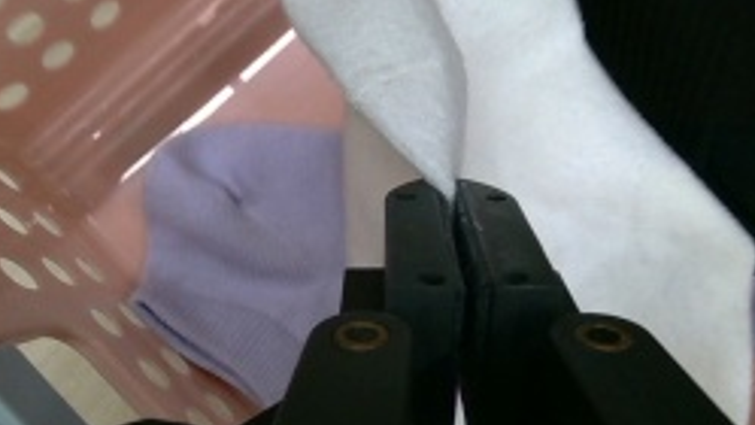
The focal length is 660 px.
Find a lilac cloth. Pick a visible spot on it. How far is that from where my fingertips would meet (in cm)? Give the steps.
Where the fingertips would meet: pixel (456, 280), depth ≈ 11.4 cm
Lilac cloth: pixel (247, 259), depth ≈ 17.4 cm
Forward = object depth - fingertip depth = 17.4 - 11.4 = 6.0 cm
Right of the fingertips ≈ -5.0 cm
Down from the fingertips ≈ -0.2 cm
Total distance = √(forward² + right² + down²) = √(6.0² + (-5.0)² + (-0.2)²) = 7.8 cm
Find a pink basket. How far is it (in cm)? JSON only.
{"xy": [10, 16], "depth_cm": 13.9}
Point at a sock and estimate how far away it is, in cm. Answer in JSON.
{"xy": [392, 65], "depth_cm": 11.1}
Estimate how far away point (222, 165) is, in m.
0.176
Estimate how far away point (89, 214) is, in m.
0.177
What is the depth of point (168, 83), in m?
0.180
